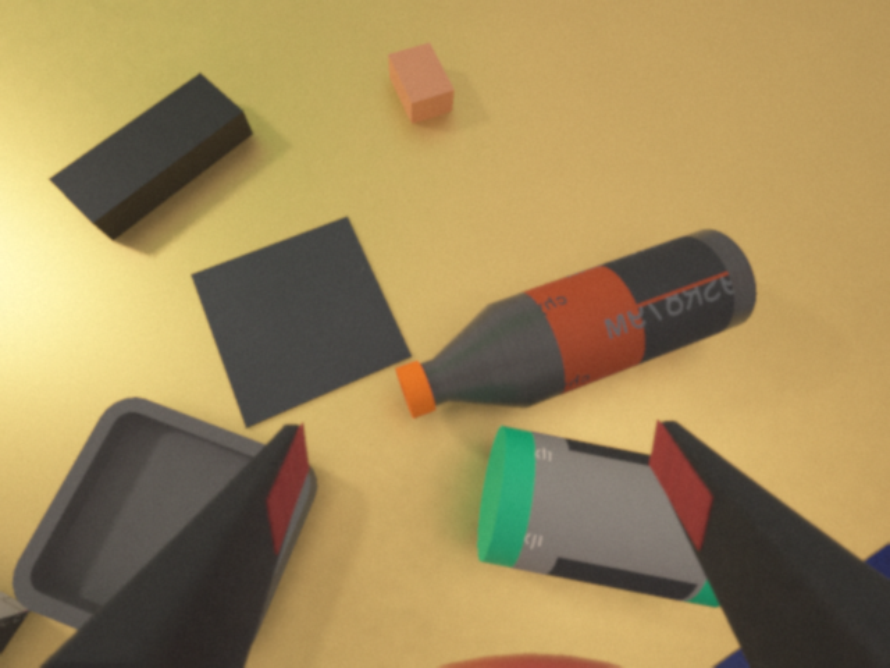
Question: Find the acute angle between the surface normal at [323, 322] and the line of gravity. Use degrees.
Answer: Approximately 0 deg

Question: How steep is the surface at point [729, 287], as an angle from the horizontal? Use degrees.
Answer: Approximately 24 deg

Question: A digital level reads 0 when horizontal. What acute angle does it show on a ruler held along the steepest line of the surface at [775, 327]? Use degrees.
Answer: Approximately 0 deg

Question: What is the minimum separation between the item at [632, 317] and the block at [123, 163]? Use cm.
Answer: Approximately 19.9 cm

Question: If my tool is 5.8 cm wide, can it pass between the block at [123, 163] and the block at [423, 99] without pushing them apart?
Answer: Yep

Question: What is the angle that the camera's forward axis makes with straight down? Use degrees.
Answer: Approximately 18 deg

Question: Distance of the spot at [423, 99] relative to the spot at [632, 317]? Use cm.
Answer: Approximately 21.0 cm

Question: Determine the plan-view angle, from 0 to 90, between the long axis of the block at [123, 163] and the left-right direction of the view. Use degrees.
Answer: Approximately 47 deg

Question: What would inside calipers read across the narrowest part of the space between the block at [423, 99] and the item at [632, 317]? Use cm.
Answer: Approximately 16.0 cm

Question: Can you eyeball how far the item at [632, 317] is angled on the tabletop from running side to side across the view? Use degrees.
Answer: Approximately 21 deg

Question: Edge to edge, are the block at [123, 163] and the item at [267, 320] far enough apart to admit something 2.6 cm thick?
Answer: Yep

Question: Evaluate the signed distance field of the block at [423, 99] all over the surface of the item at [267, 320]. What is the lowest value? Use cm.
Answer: Approximately 8.9 cm

